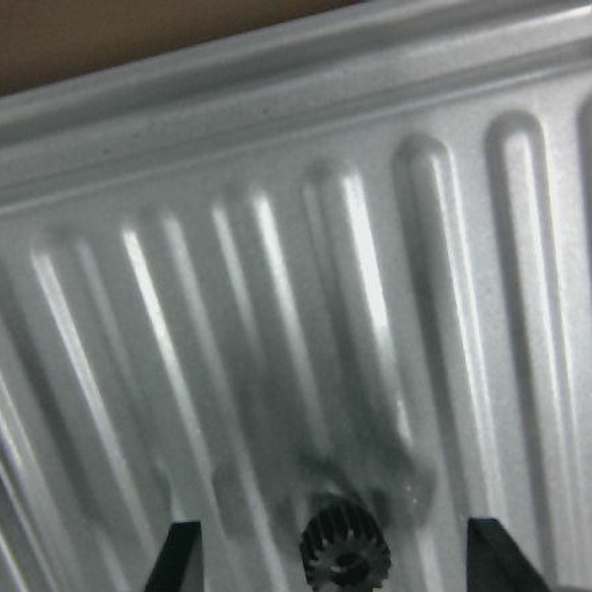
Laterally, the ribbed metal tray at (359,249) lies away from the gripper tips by 0.5 centimetres to the right.
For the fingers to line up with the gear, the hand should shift 0.2 centimetres to the right.
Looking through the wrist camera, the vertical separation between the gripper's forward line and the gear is 0.4 centimetres up.
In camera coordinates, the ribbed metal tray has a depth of 14.2 centimetres.
